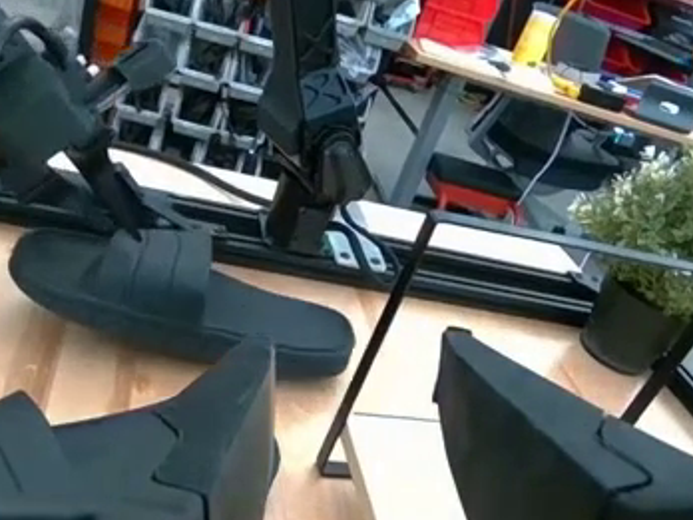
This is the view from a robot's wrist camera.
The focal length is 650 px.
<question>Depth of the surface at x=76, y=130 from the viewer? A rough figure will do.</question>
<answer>I'd estimate 343 millimetres.</answer>
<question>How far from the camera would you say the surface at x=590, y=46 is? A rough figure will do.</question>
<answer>It's 2856 millimetres away.</answer>
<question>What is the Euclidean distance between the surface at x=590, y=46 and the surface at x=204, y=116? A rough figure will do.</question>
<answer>1762 millimetres or so.</answer>
